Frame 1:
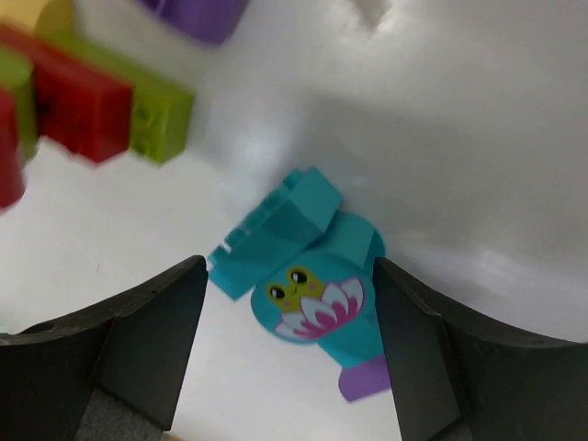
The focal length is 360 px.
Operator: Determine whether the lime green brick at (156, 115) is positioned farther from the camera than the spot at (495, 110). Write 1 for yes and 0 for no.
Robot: 1
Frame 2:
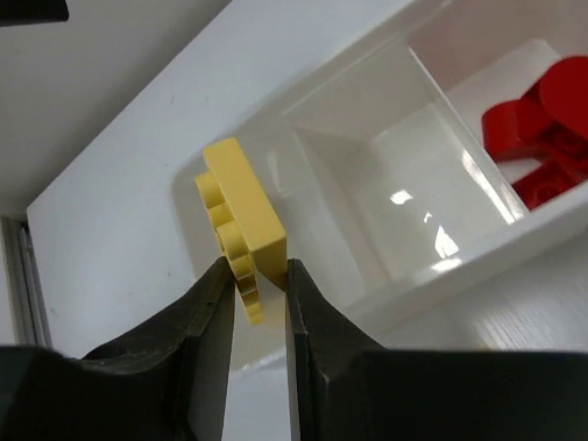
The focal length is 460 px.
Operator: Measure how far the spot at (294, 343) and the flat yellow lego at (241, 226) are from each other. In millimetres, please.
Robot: Best guess: 42 mm.
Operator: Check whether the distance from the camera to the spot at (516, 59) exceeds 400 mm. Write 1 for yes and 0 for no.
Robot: 0
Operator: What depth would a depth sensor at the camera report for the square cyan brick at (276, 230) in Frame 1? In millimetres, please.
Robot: The depth is 139 mm.
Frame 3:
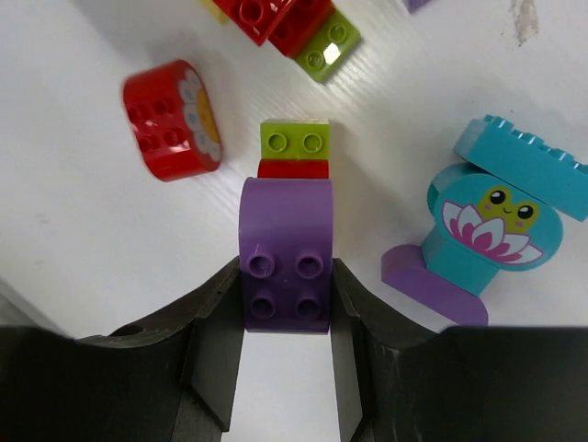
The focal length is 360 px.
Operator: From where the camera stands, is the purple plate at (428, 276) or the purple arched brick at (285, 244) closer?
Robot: The purple arched brick is closest.
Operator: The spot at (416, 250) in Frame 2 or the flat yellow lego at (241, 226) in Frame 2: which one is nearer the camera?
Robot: The flat yellow lego at (241, 226) in Frame 2 is closer to the camera.
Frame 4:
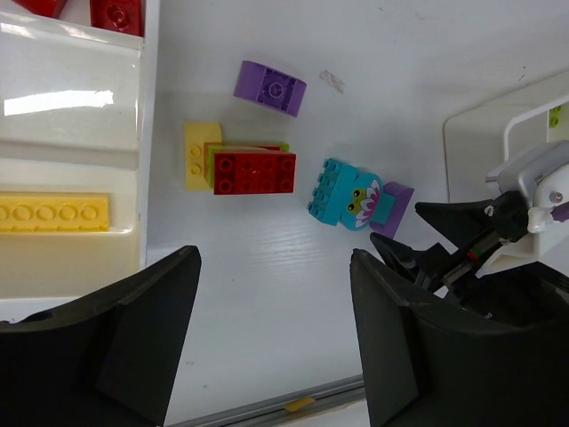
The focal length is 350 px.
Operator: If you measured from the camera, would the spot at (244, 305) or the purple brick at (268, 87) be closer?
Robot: Going with the purple brick at (268, 87).
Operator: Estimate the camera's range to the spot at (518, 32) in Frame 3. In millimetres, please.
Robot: Depth: 176 mm.
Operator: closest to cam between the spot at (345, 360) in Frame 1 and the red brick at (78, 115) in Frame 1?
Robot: The red brick at (78, 115) in Frame 1 is closer.
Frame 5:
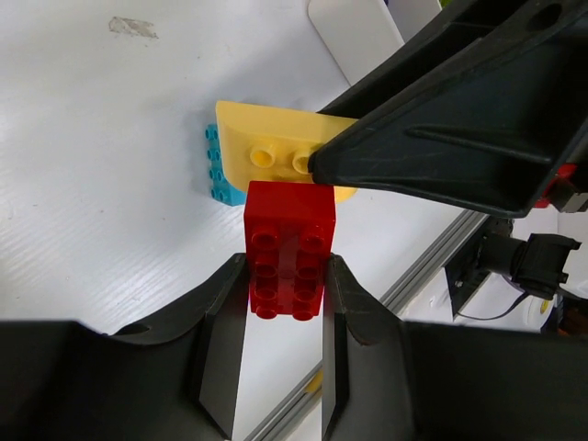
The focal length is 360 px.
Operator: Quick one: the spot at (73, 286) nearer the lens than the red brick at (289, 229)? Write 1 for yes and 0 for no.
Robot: 0
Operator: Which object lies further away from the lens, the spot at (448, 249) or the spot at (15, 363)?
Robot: The spot at (448, 249) is more distant.
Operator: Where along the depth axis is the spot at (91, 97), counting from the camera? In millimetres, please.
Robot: 239 mm or so.
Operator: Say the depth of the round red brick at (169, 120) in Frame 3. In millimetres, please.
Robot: Its depth is about 188 mm.
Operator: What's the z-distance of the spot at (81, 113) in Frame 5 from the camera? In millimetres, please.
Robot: It's roughly 238 mm from the lens.
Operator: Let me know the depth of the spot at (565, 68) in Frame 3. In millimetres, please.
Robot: I'd estimate 177 mm.
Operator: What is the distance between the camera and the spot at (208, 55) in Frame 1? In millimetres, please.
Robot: That's 145 mm.
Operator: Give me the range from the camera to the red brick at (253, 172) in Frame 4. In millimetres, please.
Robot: It's 265 mm away.
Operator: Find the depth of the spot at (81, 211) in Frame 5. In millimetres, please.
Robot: That's 251 mm.
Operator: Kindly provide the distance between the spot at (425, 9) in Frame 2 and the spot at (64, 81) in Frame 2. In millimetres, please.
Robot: Around 387 mm, point to point.
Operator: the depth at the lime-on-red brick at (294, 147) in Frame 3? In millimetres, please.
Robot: 167 mm.
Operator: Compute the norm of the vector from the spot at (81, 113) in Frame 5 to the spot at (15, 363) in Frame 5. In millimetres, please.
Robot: It's about 252 mm.
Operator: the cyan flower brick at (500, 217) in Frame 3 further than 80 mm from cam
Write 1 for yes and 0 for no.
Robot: 1
